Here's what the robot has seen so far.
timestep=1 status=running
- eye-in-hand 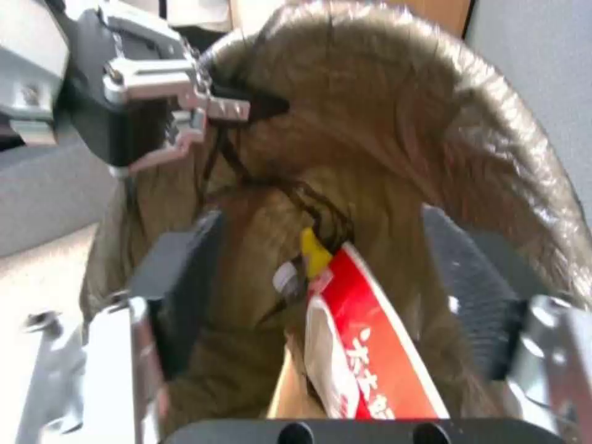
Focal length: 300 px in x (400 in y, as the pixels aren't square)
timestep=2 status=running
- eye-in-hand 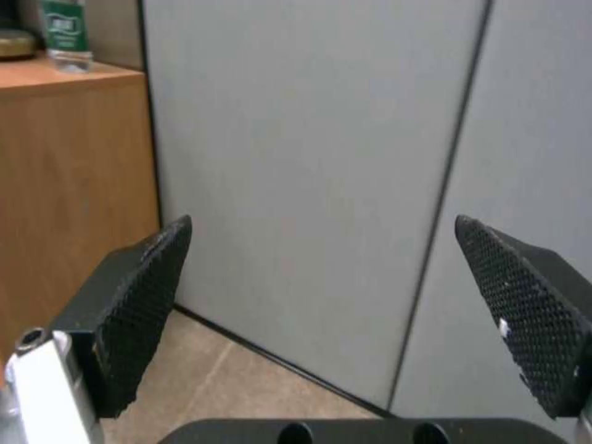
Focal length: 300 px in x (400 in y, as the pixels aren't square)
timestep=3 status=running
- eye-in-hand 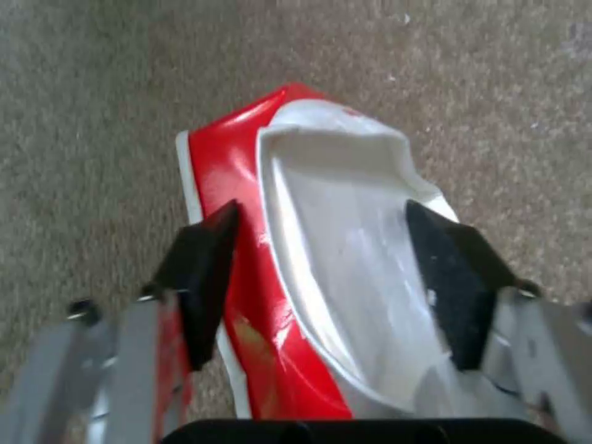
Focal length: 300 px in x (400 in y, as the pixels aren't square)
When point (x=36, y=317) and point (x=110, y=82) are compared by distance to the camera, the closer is point (x=36, y=317).
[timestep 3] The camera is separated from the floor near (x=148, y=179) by 5.8 inches.
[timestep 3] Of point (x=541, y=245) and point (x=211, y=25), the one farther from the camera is point (x=211, y=25).
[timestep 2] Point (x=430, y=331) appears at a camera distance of 21.8 inches.
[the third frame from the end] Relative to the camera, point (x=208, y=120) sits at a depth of 7.7 inches.
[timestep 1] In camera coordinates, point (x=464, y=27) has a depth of 21.1 inches.
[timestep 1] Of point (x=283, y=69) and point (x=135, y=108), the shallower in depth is point (x=135, y=108).
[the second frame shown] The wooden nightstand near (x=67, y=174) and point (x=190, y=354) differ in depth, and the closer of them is the wooden nightstand near (x=67, y=174).
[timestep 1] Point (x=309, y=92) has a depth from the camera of 8.4 inches.
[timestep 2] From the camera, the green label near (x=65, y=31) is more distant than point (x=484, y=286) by 15.3 inches.
